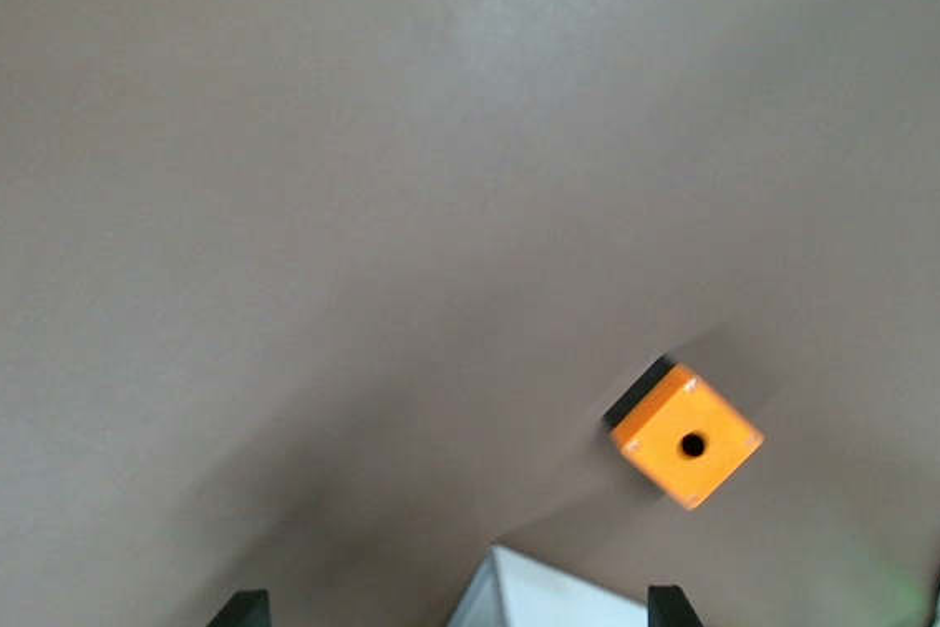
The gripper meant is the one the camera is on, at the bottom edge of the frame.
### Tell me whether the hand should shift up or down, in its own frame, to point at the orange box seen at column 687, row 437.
down

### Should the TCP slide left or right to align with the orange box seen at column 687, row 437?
right

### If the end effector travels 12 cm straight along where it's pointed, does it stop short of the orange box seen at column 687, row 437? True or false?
true

